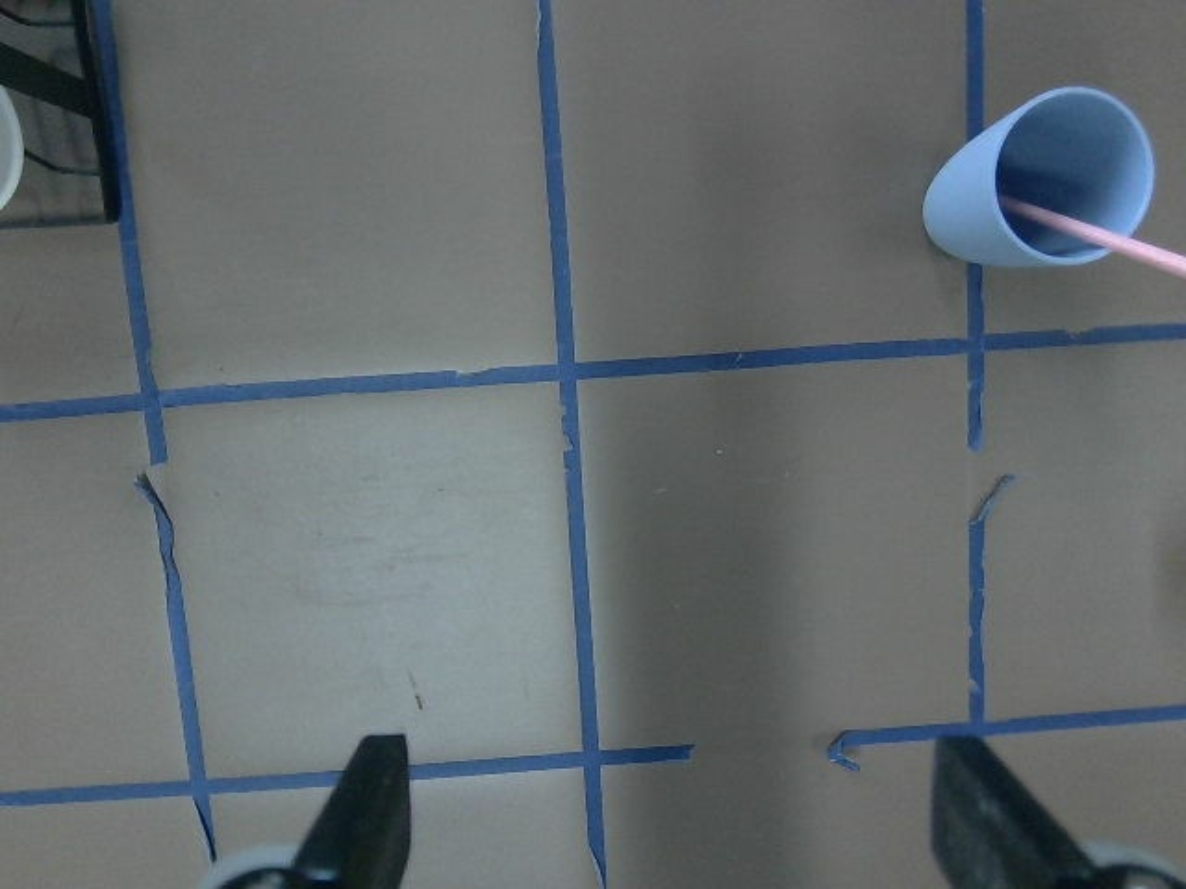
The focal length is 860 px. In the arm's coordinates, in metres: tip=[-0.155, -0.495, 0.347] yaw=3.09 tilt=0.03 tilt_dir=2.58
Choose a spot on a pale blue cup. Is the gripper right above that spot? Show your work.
Pale blue cup: pixel (1072, 152)
Where the gripper would land: (605, 474)
Error right in the picture ≈ 0.237 m
Error up in the picture ≈ 0.170 m
Picture right, in the arm's axes = (cos(yaw), sin(yaw)) = (cos(3.09), sin(3.09)) = (-0.999, 0.052)
Picture up, in the arm's axes = (-sin(yaw), cos(yaw)) = (-0.052, -0.999)
Move = error right × picture right + error up × picture up = 0.237 × (-0.999, 0.052) + 0.170 × (-0.052, -0.999) = (-0.246, -0.158) m
Goal = tip + move = (-0.155, -0.495) + (-0.246, -0.158) = (-0.401, -0.653) m
Length of the move = √((-0.246)² + (-0.158)²) = 0.292 m
Lined up (within 0.02 m)? 0.292 ≥ 0.02, so no
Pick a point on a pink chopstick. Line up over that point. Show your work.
Pink chopstick: pixel (1081, 230)
Where the gripper would land: (605, 474)
Error right in the picture ≈ 0.226 m
Error up in the picture ≈ 0.128 m
Picture right, in the arm's axes = (cos(yaw), sin(yaw)) = (cos(3.09), sin(3.09)) = (-0.999, 0.052)
Picture up, in the arm's axes = (-sin(yaw), cos(yaw)) = (-0.052, -0.999)
Move = error right × picture right + error up × picture up = 0.226 × (-0.999, 0.052) + 0.128 × (-0.052, -0.999) = (-0.232, -0.116) m
Goal = tip + move = (-0.155, -0.495) + (-0.232, -0.116) = (-0.387, -0.611) m
Length of the move = √((-0.232)² + (-0.116)²) = 0.259 m
Lined up already (within 0.02 m)? 0.259 ≥ 0.02, so no
